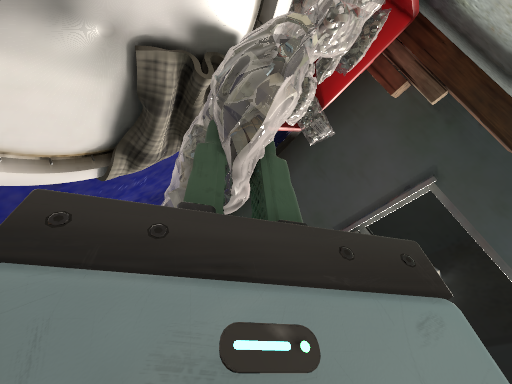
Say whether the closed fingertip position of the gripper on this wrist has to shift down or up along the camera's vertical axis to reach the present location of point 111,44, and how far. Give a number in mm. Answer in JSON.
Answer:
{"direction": "up", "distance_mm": 68}

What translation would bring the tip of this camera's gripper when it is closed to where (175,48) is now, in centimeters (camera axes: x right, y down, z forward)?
(-5.4, -8.4, 4.9)

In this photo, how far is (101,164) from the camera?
248 millimetres

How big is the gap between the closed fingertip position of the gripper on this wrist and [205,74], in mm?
95

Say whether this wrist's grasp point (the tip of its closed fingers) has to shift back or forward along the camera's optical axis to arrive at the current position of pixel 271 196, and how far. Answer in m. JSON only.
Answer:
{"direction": "back", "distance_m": 0.049}

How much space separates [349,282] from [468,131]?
1603 millimetres

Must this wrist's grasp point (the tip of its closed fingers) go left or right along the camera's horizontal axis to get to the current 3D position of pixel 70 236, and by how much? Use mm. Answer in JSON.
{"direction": "left", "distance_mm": 28}

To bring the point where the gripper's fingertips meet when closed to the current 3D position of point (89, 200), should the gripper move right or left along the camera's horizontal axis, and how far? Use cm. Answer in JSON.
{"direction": "left", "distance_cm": 3.0}

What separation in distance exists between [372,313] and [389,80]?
0.92m

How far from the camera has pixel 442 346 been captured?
0.178 feet

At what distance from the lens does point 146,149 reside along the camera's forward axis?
248 mm

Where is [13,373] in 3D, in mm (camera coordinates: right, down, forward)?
(-34, 25, 34)

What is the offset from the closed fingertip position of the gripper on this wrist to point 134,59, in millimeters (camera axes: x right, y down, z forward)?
(-81, -68, 37)

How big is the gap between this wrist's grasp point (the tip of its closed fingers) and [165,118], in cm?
11.4

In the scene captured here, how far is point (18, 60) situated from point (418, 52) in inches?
35.52

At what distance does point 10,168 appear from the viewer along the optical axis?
19.2cm

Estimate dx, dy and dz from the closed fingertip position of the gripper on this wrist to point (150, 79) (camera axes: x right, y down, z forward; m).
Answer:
(-0.074, -0.058, 0.047)

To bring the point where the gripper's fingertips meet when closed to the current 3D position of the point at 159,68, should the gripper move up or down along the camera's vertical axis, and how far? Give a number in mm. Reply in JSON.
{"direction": "up", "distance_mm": 64}

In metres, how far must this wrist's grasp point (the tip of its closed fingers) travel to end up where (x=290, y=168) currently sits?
1.76

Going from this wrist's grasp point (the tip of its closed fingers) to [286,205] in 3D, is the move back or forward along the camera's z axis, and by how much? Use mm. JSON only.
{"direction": "back", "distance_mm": 52}
